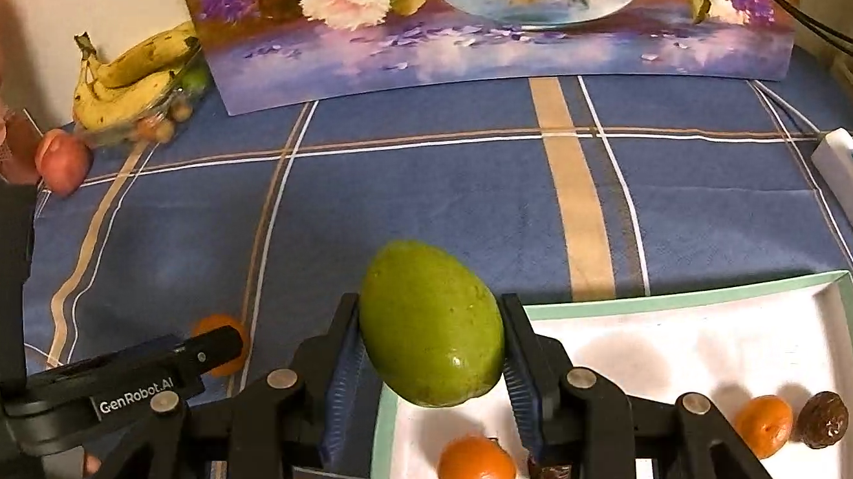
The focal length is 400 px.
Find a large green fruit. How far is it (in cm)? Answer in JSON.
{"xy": [429, 319], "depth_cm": 9.5}
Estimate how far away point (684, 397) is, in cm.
6.5
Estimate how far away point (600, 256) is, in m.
0.210
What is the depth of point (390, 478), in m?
0.155
